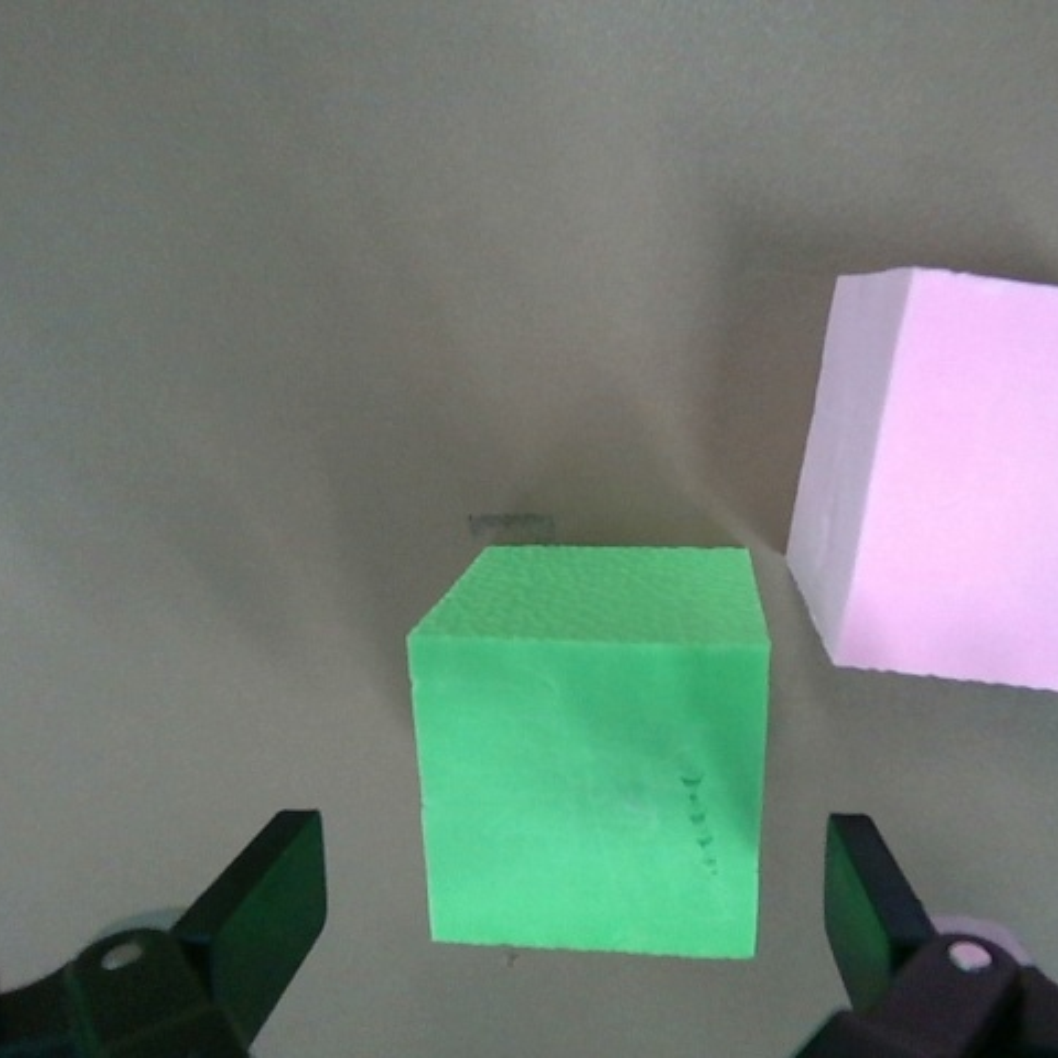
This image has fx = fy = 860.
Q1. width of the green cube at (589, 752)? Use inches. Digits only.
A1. 2.2

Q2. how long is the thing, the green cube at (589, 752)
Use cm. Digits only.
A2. 7.9

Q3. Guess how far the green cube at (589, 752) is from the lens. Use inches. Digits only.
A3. 5.5

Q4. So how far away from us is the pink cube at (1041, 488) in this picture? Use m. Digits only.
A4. 0.127

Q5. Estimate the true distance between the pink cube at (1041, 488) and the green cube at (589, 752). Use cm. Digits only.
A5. 8.1

